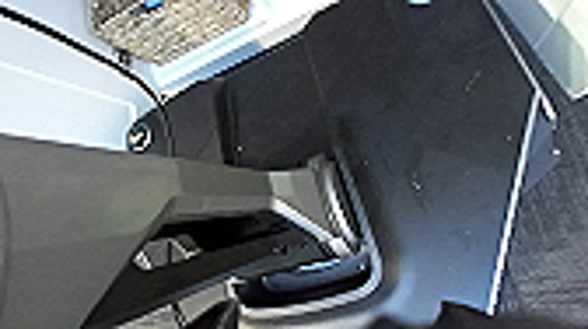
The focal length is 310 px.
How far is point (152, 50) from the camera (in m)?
0.765
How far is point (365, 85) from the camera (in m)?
0.423
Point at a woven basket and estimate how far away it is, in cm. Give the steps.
Pixel: (159, 33)
Endpoints: (96, 31), (229, 31)
Apparent size = 229 - 96 = 133 px
Actual size ≈ 29.3 cm
Depth = focal length * actual size / apparent size = 310 * 29.3 / 133 = 68.3 cm
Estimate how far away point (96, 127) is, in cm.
65.4
